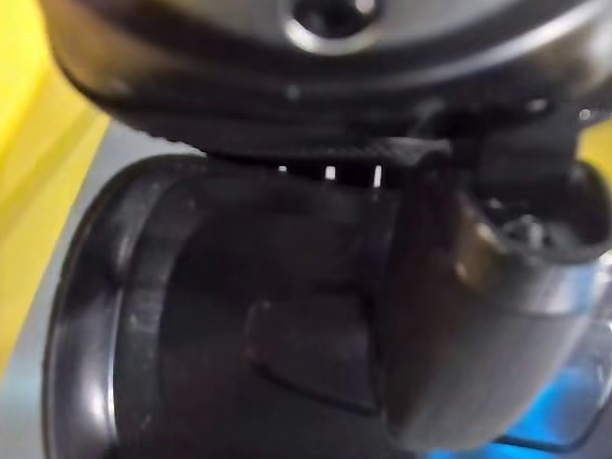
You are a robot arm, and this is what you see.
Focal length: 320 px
**Question:** Give the depth of the spot at pixel (581, 79) relative to the camera.
(1) 13.2 cm
(2) 8.8 cm
(3) 4.0 cm
(4) 5.9 cm
**Answer:** (3) 4.0 cm

**Question:** The spot at pixel (581, 79) and the spot at pixel (87, 78): distance?
(1) 4.2 cm
(2) 7.0 cm
(3) 11.6 cm
**Answer:** (2) 7.0 cm

**Question:** What's the distance from my viewpoint to the spot at pixel (85, 316)?
(1) 13.6 cm
(2) 23.9 cm
(3) 7.7 cm
**Answer:** (1) 13.6 cm

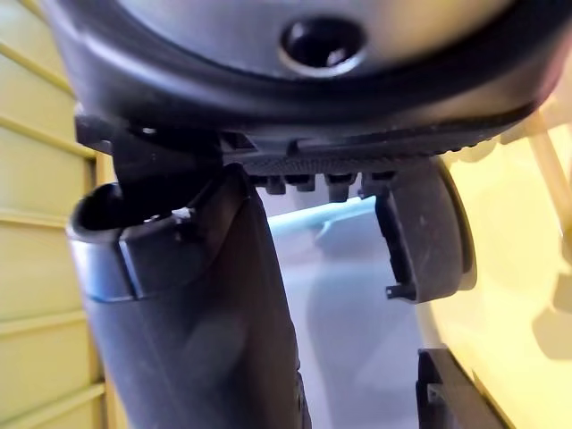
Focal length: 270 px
**Question:** Give the depth of the spot at pixel (139, 371) relative to the camera.
(1) 6.3 cm
(2) 12.9 cm
**Answer:** (1) 6.3 cm

**Question:** The spot at pixel (139, 371) and the spot at pixel (519, 76): distance?
(1) 17.7 cm
(2) 10.0 cm
**Answer:** (2) 10.0 cm

**Question:** What's the distance from my viewpoint to the spot at pixel (257, 269)?
(1) 15.7 cm
(2) 7.6 cm
(3) 32.7 cm
(4) 3.6 cm
**Answer:** (2) 7.6 cm

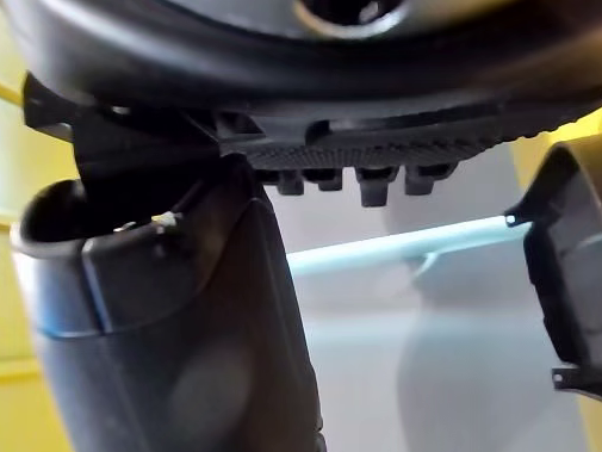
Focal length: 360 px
**Question:** Give the depth of the spot at pixel (196, 112) relative to the camera.
(1) 6.4 cm
(2) 4.3 cm
**Answer:** (1) 6.4 cm

**Question:** The spot at pixel (32, 10) and the spot at pixel (177, 316): distance?
(1) 4.8 cm
(2) 8.0 cm
(3) 2.9 cm
**Answer:** (1) 4.8 cm

**Question:** What's the distance from my viewpoint to the spot at pixel (32, 10)?
(1) 0.5 cm
(2) 2.2 cm
(3) 1.0 cm
(4) 4.9 cm
**Answer:** (4) 4.9 cm

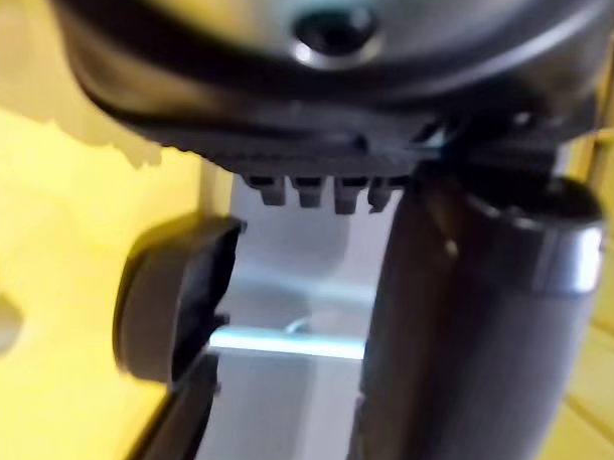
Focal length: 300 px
**Question:** Give the depth of the spot at pixel (406, 327) relative to the camera.
(1) 11.7 cm
(2) 5.4 cm
**Answer:** (2) 5.4 cm

**Question:** The spot at pixel (406, 327) and the spot at pixel (8, 283): distance?
(1) 24.4 cm
(2) 15.8 cm
(3) 58.7 cm
(4) 37.9 cm
**Answer:** (2) 15.8 cm

**Question:** What's the distance from my viewpoint to the spot at pixel (386, 86)?
(1) 9.4 cm
(2) 4.3 cm
(3) 6.4 cm
**Answer:** (2) 4.3 cm

